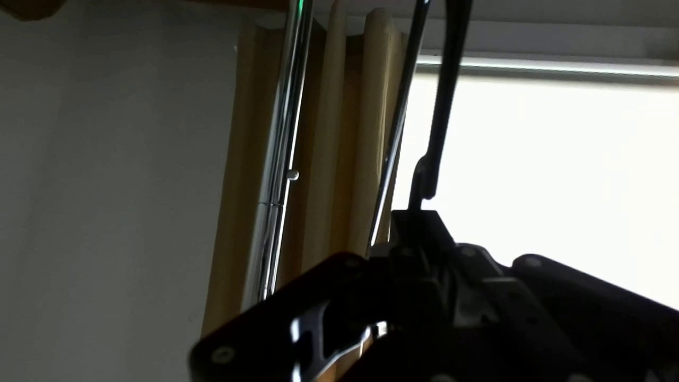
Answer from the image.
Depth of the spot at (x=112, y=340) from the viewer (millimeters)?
about 1365 mm
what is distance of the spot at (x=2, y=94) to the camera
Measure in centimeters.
about 157 cm
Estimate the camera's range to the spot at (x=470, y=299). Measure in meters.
about 0.11 m
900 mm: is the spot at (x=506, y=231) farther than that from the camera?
yes
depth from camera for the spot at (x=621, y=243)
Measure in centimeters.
about 118 cm
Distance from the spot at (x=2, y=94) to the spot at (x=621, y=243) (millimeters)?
about 2316 mm
